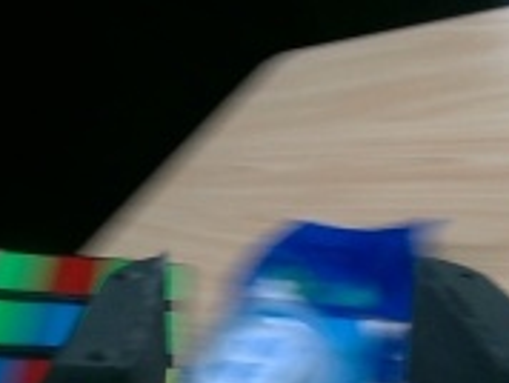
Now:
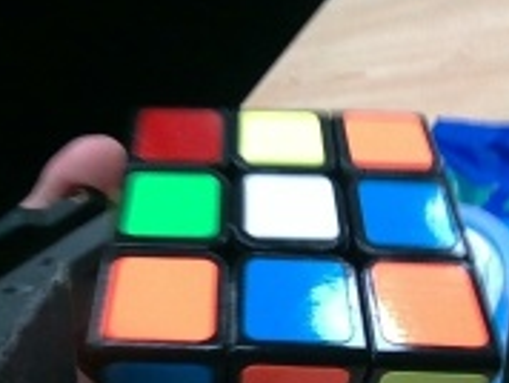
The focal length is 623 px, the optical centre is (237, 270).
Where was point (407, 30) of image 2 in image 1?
[297, 132]
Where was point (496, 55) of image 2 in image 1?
[358, 164]
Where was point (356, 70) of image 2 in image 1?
[250, 164]
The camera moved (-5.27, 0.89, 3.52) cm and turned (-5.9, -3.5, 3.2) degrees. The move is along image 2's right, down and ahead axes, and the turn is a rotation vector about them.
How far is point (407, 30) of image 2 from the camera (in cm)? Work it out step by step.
In image 1: (297, 132)
Lens distortion: small
Corrected for the turn = (297, 132) rotated by (5.9, 3.5, -3.2) degrees = (328, 57)
Disparity in x = 328 - 407 = -79 px
Pixels from centre = 328 - 237 = 91 px
Depth = (focal length * move right - pixels from centre * move ahead) / disparity = (623 * (-5.27) - 91 * 3.52) / (-79) = (-3283.21 - 320.32) / (-79) = -3603.53 / (-79) = 45.6 cm
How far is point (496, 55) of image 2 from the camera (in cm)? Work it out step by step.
In image 1: (358, 164)
Lens distortion: small
Corrected for the turn = (358, 164) rotated by (5.9, 3.5, -3.2) degrees = (393, 87)
Disparity in x = 393 - 496 = -103 px
Pixels from centre = 393 - 237 = 156 px
Depth = (focal length * move right - pixels from centre * move ahead) / disparity = (623 * (-5.27) - 156 * 3.52) / (-103) = (-3283.21 - 549.12) / (-103) = -3832.33 / (-103) = 37.2 cm
